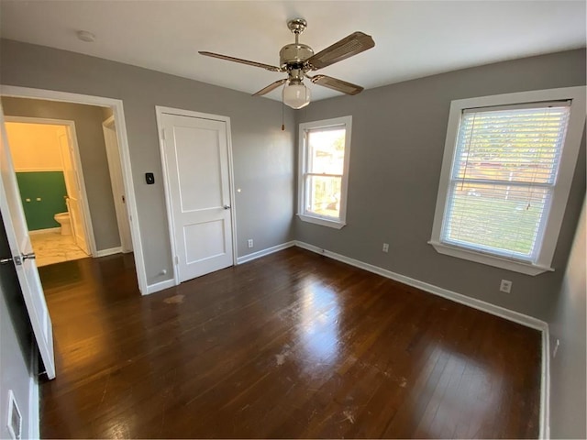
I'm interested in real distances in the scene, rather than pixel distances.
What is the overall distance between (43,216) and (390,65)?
6.77m

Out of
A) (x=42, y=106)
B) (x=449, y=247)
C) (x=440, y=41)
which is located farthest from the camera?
(x=42, y=106)

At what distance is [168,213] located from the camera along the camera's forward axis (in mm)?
2836

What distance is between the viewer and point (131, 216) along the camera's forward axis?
258 centimetres

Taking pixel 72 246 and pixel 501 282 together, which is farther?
pixel 72 246

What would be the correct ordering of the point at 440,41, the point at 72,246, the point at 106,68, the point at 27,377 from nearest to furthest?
the point at 27,377, the point at 440,41, the point at 106,68, the point at 72,246

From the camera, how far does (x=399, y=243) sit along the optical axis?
309cm

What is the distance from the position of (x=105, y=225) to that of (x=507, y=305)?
538cm

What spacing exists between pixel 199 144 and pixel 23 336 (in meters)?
2.27

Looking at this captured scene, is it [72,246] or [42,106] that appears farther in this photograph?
[72,246]

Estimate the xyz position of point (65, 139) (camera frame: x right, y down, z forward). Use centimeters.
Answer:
(-344, -121, 368)

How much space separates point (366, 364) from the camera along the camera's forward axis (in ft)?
6.08

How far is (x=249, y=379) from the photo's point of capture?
1.71m

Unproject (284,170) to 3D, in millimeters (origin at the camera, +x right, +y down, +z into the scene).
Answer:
(-143, -823, 4012)

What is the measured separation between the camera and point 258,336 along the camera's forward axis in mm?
2131

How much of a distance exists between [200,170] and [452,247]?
3064mm

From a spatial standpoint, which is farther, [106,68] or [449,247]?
[449,247]

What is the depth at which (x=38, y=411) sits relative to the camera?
147cm

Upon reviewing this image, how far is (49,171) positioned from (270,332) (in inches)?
231

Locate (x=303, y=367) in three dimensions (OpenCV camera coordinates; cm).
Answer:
(7, 110, 182)

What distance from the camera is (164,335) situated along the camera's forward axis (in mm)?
2131

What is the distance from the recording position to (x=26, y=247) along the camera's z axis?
179 cm

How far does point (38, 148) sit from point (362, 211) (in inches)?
249
